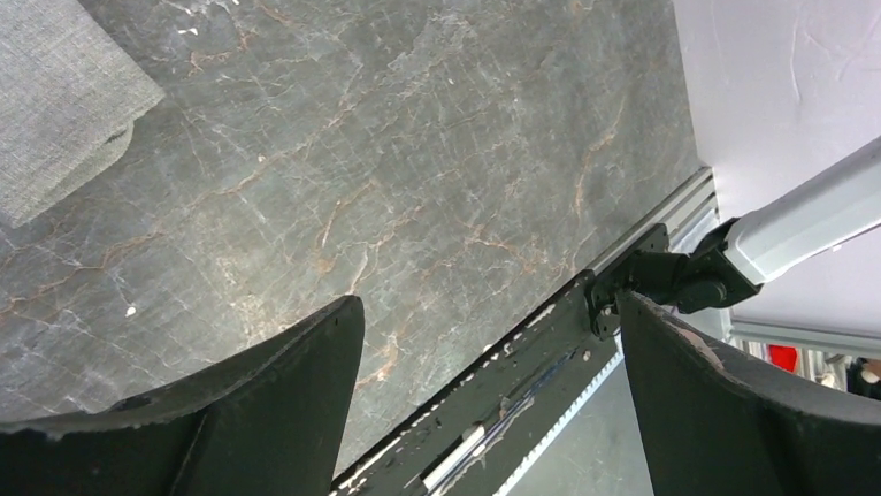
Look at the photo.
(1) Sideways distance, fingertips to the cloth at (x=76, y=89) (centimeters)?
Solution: left: 18.0
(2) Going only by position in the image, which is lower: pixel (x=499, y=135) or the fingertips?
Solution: the fingertips
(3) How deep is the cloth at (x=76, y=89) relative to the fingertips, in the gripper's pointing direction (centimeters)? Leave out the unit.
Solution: 10.7
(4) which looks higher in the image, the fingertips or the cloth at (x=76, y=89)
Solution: the cloth at (x=76, y=89)
